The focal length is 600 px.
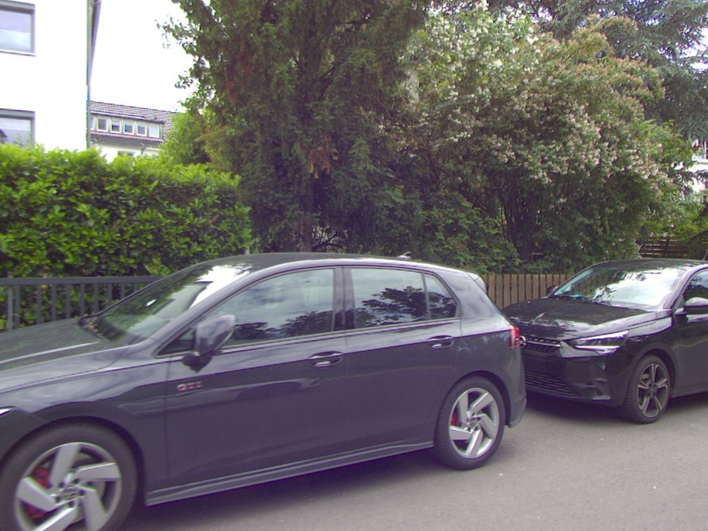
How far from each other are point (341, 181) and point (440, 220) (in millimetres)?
2139

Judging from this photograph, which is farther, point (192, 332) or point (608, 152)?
point (608, 152)

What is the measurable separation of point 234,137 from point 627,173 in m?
6.84

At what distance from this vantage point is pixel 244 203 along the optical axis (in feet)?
23.3

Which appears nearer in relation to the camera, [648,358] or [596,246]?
[648,358]

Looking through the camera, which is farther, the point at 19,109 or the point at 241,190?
the point at 19,109

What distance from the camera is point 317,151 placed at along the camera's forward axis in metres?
7.02

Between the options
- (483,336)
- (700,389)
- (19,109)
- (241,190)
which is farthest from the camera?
(19,109)

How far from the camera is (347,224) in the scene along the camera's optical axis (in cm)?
844

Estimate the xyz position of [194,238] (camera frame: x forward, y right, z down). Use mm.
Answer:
(6988, -1869, -302)

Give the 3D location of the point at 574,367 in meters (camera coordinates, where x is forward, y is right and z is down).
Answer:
(5.45, 1.95, 0.87)

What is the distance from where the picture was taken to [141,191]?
6.41 m

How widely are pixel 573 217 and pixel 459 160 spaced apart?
2202 mm

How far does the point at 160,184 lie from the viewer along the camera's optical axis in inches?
262

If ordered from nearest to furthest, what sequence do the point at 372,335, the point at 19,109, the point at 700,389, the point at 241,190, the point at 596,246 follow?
the point at 372,335, the point at 700,389, the point at 241,190, the point at 596,246, the point at 19,109

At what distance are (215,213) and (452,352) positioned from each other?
12.6 ft

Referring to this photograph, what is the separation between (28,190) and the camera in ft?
19.4

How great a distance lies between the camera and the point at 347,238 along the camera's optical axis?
845cm

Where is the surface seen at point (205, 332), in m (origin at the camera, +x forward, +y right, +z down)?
(3.13, -0.78, 0.33)

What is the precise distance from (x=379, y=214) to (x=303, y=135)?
1.46m

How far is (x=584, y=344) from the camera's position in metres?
5.48

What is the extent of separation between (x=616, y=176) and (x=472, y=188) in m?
3.38

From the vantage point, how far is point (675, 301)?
592 centimetres
